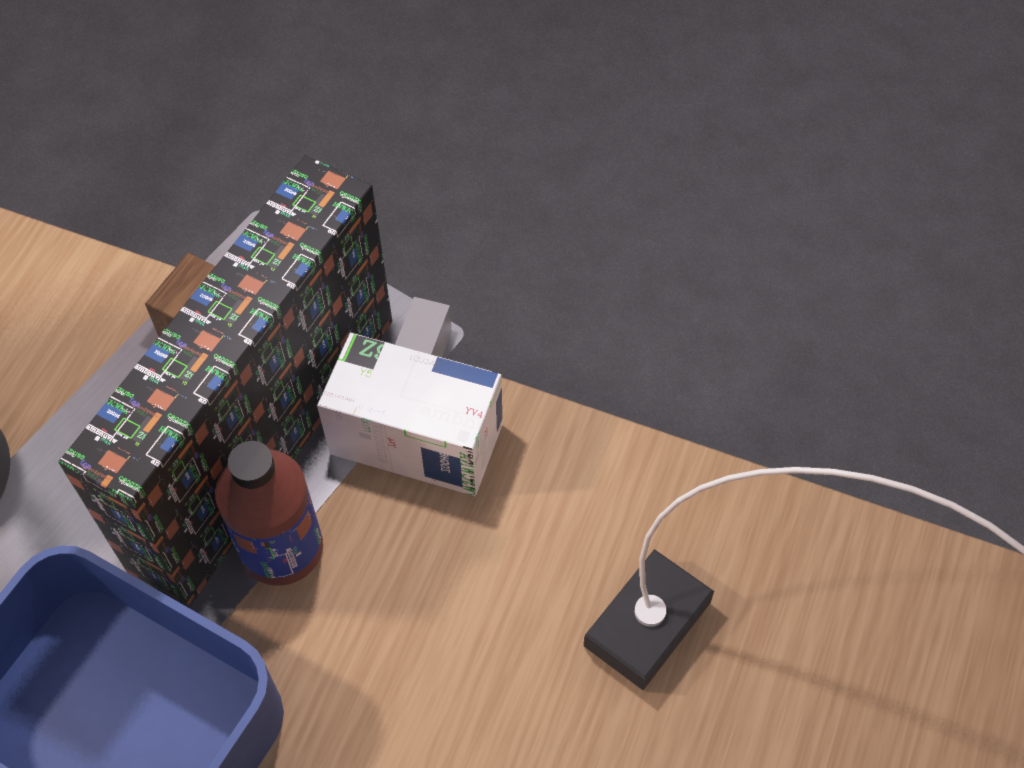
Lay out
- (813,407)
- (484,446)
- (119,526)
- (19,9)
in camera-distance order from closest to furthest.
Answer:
(119,526)
(484,446)
(813,407)
(19,9)

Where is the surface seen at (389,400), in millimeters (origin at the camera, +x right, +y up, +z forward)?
(-91, -12, 1047)

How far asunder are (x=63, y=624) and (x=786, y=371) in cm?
133.1

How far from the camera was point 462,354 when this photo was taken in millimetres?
2144

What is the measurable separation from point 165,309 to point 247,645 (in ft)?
0.987

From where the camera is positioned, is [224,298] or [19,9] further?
[19,9]

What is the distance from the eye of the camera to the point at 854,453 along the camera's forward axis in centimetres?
205.3

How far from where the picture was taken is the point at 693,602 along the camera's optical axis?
1021mm

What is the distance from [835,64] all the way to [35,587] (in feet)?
6.008

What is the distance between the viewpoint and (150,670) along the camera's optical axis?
1.022 meters

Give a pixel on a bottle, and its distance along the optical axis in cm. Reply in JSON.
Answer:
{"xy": [269, 514], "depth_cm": 96.8}

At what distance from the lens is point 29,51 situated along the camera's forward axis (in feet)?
8.099

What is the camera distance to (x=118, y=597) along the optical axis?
3.410 feet

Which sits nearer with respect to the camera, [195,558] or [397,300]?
[195,558]

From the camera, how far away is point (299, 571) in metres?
1.048

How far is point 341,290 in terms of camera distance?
1052 millimetres

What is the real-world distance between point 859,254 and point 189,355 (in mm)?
1510

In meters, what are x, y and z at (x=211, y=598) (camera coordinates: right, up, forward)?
(-0.225, -0.161, 1.053)
